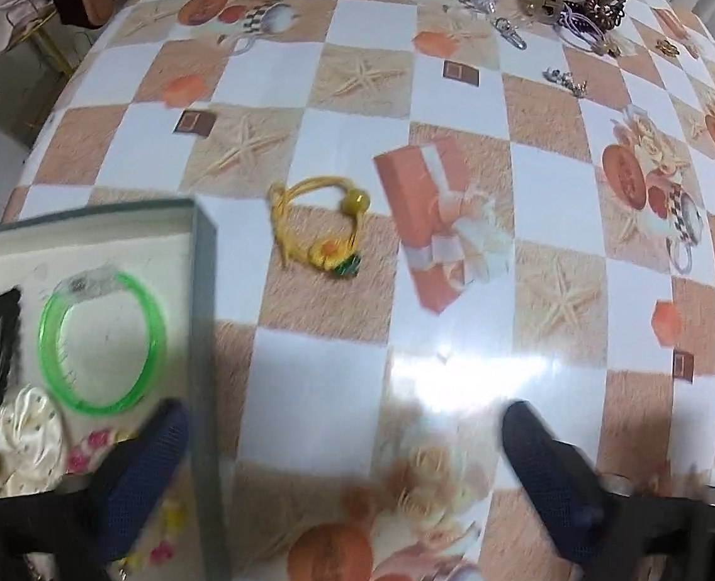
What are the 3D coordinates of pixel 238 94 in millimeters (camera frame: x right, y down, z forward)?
(-75, -125, 217)

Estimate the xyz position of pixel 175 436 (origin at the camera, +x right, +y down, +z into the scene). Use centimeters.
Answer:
(-4.9, 3.9, 9.1)

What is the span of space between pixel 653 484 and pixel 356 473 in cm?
18.9

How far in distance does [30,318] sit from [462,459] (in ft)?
0.829

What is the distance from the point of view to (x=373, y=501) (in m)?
0.165

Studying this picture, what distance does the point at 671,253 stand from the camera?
20.6 cm

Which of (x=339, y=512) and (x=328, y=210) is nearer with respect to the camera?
(x=339, y=512)

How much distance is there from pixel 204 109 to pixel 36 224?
12.5 centimetres

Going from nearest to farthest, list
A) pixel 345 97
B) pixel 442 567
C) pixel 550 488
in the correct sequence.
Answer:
1. pixel 550 488
2. pixel 442 567
3. pixel 345 97

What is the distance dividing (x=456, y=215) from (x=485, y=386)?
0.297 feet

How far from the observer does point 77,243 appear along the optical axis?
18.1cm

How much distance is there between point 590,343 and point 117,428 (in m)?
0.255

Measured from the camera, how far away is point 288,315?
0.185 m

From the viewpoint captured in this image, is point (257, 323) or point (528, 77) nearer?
point (257, 323)

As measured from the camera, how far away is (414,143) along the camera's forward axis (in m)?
0.213

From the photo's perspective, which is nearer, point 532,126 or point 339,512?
point 339,512

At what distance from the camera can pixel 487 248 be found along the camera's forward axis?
19.9 centimetres

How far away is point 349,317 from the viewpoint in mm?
186

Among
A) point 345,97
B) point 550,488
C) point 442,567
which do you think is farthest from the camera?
point 345,97

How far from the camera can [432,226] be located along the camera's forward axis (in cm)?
20.0

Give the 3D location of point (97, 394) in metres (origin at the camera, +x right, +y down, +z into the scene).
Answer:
(-0.134, 0.054, 0.163)

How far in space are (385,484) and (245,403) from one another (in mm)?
77

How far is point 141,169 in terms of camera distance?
20.0 centimetres
